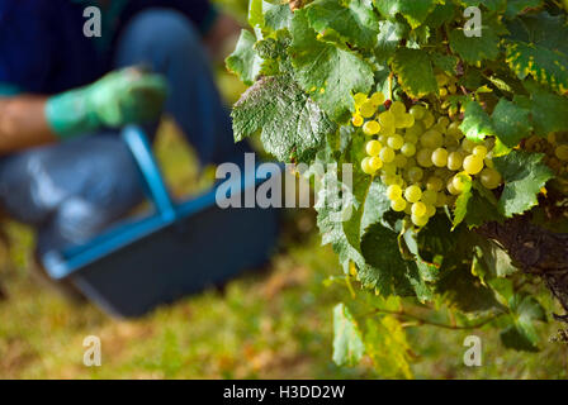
> Could a parallel gripper set to 0.07m close around the crate handle at (150, 171)?
Yes
> Which is nearest the camera out of the vine stem at (431, 322) and the grapevine leaf at (327, 70)?
The grapevine leaf is in front.
> Teleop here, how wide is the blue plastic crate at (166, 246) so I can set the jaws (m)?
0.3m, roughly.
